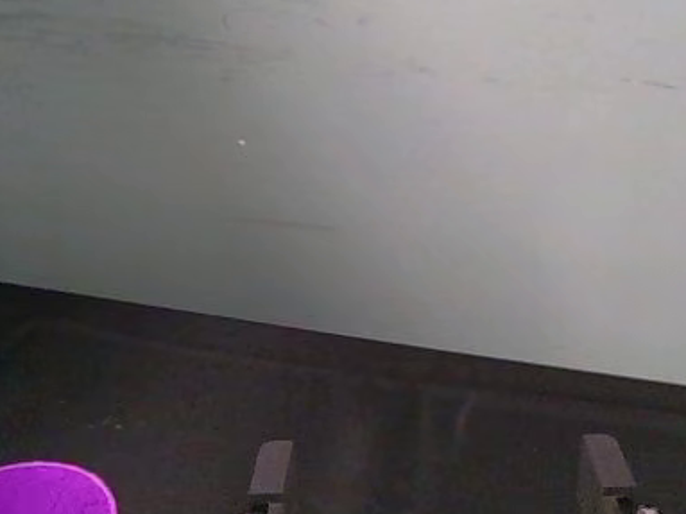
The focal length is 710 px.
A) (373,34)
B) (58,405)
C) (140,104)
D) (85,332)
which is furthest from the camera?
(140,104)

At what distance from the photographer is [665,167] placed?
65.8 cm

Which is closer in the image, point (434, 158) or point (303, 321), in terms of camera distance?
point (434, 158)

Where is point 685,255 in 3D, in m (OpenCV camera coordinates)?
(0.344, -0.001, 0.689)

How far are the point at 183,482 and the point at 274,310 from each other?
1.607 ft

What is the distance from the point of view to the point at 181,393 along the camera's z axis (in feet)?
1.365

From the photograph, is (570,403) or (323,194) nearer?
(570,403)

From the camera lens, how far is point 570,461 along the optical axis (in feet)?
1.209

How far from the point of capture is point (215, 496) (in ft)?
1.135

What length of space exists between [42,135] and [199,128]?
200 mm

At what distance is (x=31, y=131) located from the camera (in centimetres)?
83.1

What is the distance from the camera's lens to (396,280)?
2.568 ft

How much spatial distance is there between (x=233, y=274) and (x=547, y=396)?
0.491 metres

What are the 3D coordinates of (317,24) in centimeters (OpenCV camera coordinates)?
(-2.5, -23.3, 69.1)

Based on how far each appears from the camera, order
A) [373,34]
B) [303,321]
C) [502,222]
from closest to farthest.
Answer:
[373,34] → [502,222] → [303,321]

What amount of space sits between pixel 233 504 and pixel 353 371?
0.120 metres

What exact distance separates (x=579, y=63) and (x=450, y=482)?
0.443 metres

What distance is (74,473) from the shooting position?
236 millimetres

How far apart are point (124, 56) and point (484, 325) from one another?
0.488m

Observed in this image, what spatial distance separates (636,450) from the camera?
37.6 centimetres

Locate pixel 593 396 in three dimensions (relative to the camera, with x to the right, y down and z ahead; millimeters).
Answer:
(149, 83, 417)

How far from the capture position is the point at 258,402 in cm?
41.0

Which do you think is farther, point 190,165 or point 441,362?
point 190,165
